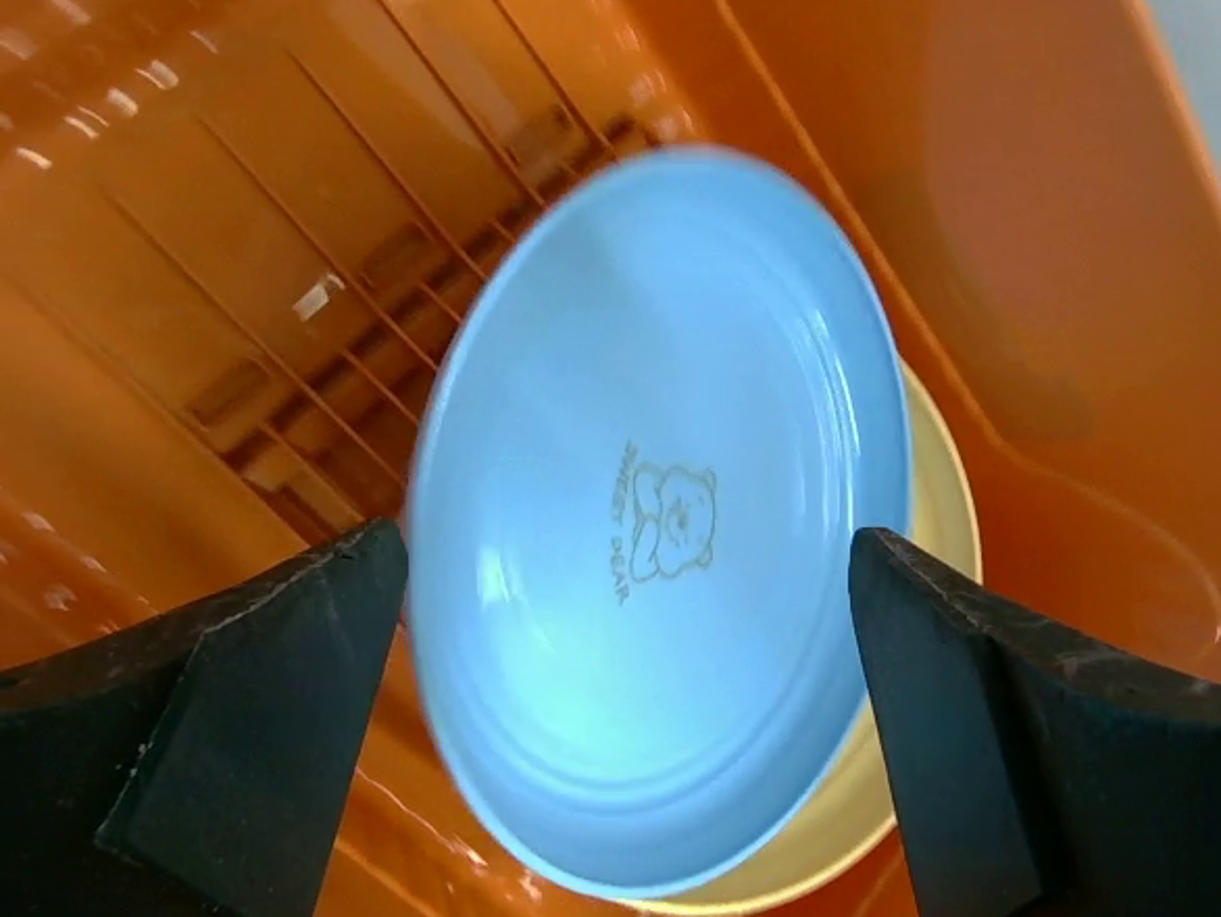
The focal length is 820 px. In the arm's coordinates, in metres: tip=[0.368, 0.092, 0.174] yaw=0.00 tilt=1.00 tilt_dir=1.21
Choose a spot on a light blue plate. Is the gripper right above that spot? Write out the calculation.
Light blue plate: pixel (667, 715)
Going straight down, the gripper lands at: (528, 527)
Error right in the image ≈ 0.046 m
Error up in the image ≈ -0.055 m
Image right, in the arm's axes = (cos(yaw), sin(yaw)) = (cos(0.00), sin(0.00)) = (1.000, 0.000)
Image up, in the arm's axes = (-sin(yaw), cos(yaw)) = (0.000, 1.000)
Move = error right × image right + error up × image up = 0.046 × (1.000, 0.000) + (-0.055) × (0.000, 1.000) = (0.046, -0.055) m
New position = tip + move = (0.368, 0.092) + (0.046, -0.055) = (0.414, 0.037) m
Distance to move = √(0.046² + (-0.055)²) = 0.072 m
Lined up (within 0.02 m)? 0.072 ≥ 0.02, so no
